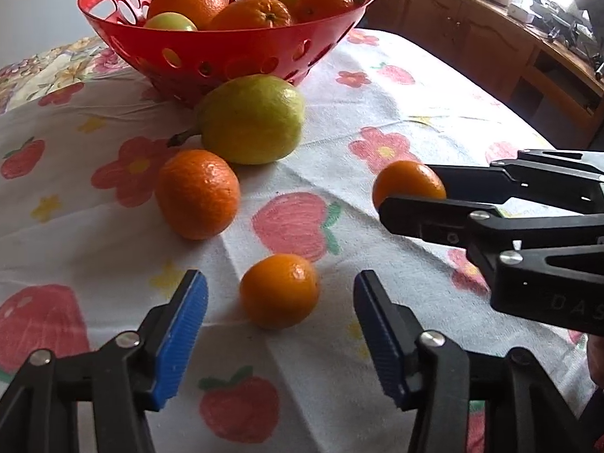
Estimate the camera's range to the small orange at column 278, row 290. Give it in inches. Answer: 4.9 in
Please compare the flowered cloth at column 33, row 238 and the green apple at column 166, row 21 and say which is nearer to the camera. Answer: the flowered cloth
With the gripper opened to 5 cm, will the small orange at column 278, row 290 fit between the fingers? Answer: yes
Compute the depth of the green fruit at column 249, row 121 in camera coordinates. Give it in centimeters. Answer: 17.1 cm
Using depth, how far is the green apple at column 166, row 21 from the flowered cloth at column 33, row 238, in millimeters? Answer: 174 mm
